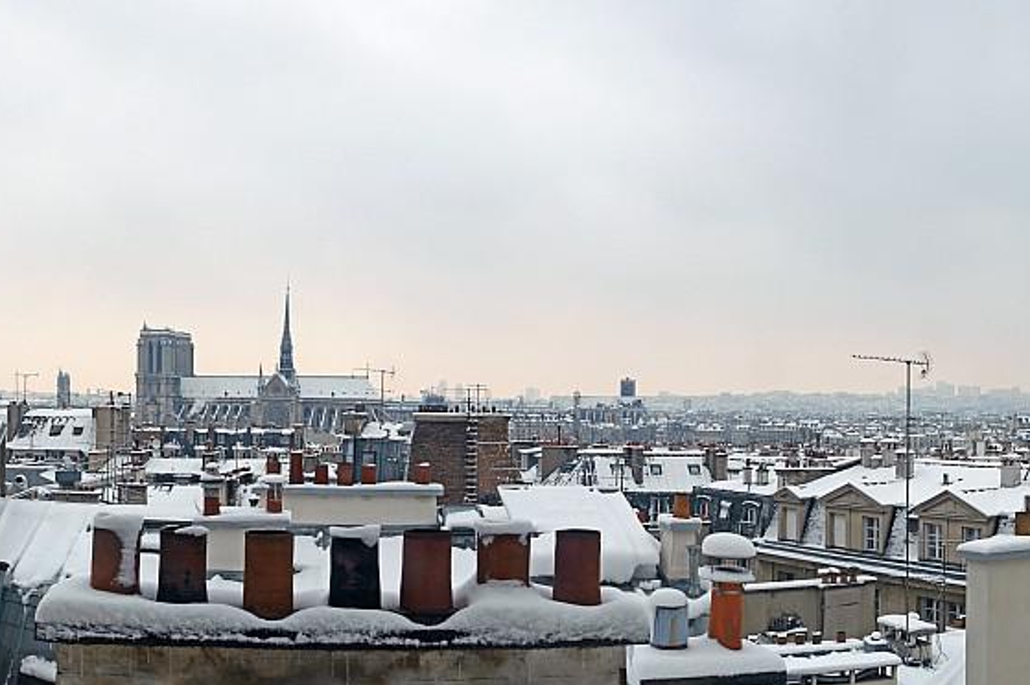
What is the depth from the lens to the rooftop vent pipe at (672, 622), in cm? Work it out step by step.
Edges: (670, 587), (669, 650)
Actual size across the view ≈ 31.6 cm
Apparent size = √((670 − 669)² + (650 − 587)²) = 63 px
Focal length ≈ 1240 px
Distance = focal length × actual size ÷ apparent size = 1240 × 31.6 ÷ 63 = 622.0 cm
